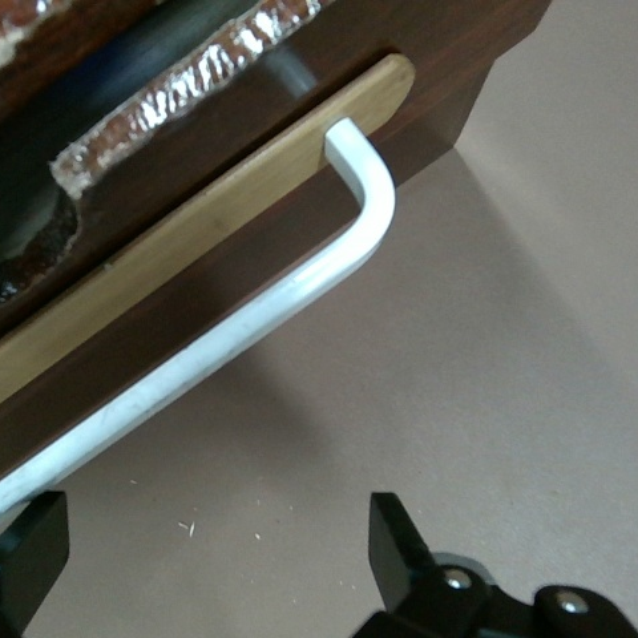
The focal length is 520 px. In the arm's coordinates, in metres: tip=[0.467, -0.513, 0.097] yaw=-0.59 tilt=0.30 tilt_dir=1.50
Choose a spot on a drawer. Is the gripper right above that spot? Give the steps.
Drawer: pixel (140, 286)
Going straight down, the gripper lands at: (262, 478)
Offset right in the picture ≈ -0.016 m
Offset up in the picture ≈ 0.070 m
Picture right, in the arm's axes = (cos(yaw), sin(yaw)) = (cos(-0.59), sin(-0.59)) = (0.831, -0.556)
Picture up, in the arm's axes = (-sin(yaw), cos(yaw)) = (0.556, 0.831)
Move = offset right × picture right + offset up × picture up = -0.016 × (0.831, -0.556) + 0.070 × (0.556, 0.831) = (0.026, 0.067) m
Goal = tip + move = (0.467, -0.513) + (0.026, 0.067) = (0.493, -0.446) m
Length of the move = √(0.026² + 0.067²) = 0.072 m
Lined up (within 0.02 m)? 0.072 ≥ 0.02, so no
